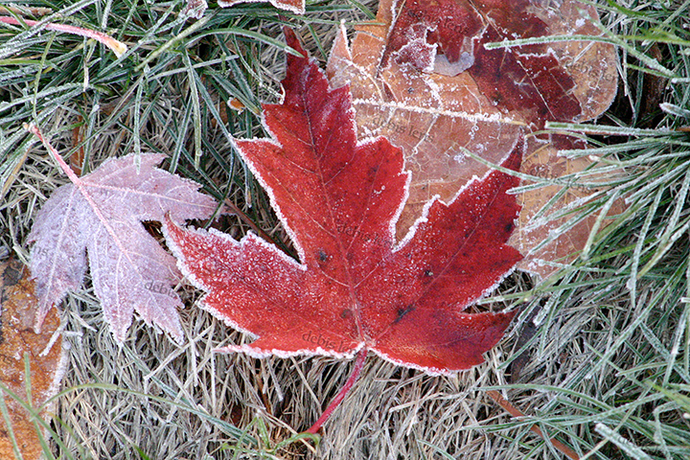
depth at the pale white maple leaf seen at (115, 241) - 183 mm
